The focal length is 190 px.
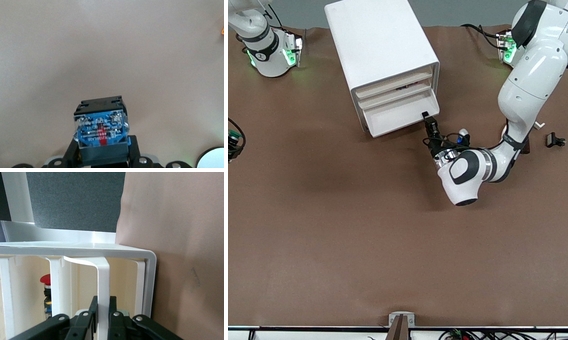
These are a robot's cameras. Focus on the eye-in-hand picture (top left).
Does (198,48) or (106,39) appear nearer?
(106,39)

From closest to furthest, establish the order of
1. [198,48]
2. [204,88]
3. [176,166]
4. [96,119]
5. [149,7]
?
[176,166] < [96,119] < [149,7] < [198,48] < [204,88]

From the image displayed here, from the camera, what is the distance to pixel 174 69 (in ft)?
1.72

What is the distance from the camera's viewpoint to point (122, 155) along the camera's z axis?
0.13 m

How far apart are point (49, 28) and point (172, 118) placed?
1.418 feet

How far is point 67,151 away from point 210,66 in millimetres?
513

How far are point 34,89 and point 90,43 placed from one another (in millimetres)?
193

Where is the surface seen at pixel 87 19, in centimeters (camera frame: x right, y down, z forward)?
(-6.0, -15.7, 45.4)

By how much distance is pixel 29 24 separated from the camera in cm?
44.7

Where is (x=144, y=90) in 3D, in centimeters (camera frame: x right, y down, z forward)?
(9.4, 1.8, 53.8)

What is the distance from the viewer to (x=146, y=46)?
491 millimetres

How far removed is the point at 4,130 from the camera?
21.45 inches

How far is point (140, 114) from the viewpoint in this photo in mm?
565

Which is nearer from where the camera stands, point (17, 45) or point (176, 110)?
point (17, 45)

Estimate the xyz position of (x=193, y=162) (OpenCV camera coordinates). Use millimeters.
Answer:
(281, 273, 657)

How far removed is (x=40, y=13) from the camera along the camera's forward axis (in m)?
0.44

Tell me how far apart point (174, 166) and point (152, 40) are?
1.368ft

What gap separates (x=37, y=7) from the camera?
434mm

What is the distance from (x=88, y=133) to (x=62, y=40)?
0.38 m

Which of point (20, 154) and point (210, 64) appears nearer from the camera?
point (210, 64)

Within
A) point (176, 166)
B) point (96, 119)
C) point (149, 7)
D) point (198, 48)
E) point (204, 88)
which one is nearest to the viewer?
point (176, 166)

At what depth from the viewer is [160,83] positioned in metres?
0.53

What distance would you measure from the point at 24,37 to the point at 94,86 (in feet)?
0.70
